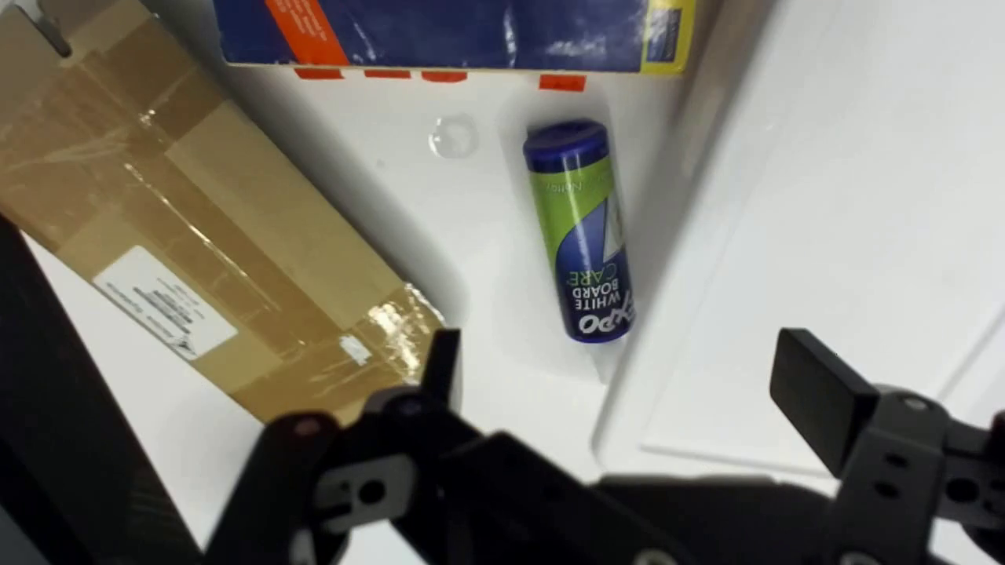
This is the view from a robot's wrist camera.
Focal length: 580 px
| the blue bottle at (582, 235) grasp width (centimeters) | 5 |
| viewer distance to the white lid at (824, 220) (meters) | 0.27 |
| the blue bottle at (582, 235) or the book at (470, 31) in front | book |
